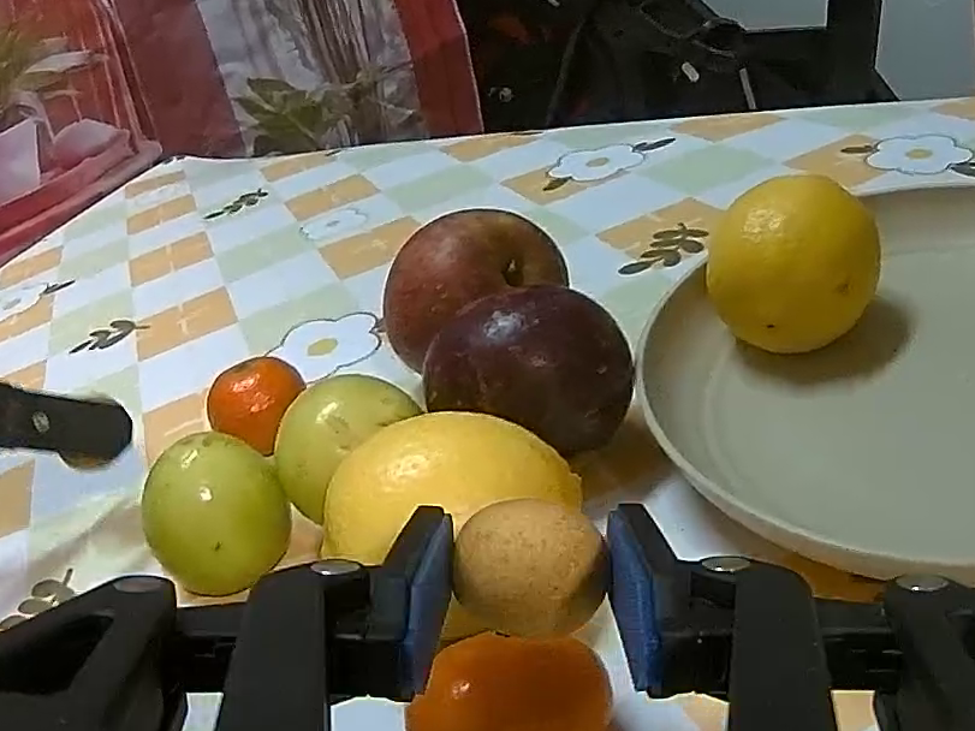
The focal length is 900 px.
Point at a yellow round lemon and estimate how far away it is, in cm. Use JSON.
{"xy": [791, 262], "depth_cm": 25.7}
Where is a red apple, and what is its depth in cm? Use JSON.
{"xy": [473, 268], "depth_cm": 29.3}
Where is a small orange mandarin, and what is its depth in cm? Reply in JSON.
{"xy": [509, 701], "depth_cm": 16.2}
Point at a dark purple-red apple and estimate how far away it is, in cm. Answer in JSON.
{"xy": [530, 364], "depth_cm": 23.8}
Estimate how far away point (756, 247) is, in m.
0.264
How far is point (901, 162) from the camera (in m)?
0.406
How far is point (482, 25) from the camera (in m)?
1.394
